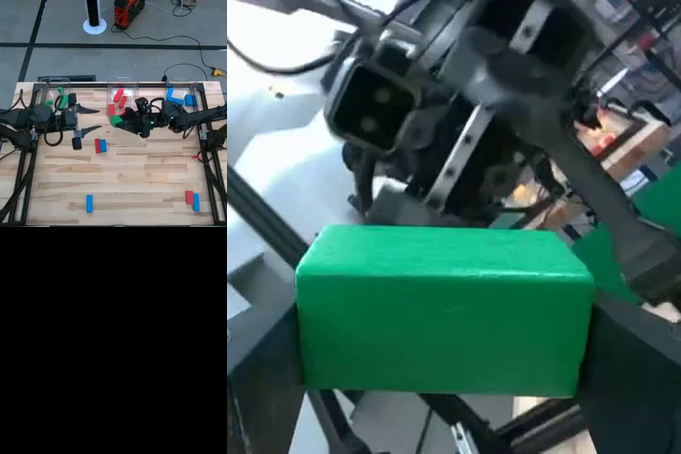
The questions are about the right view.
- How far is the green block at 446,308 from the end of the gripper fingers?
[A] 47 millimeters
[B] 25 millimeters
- B
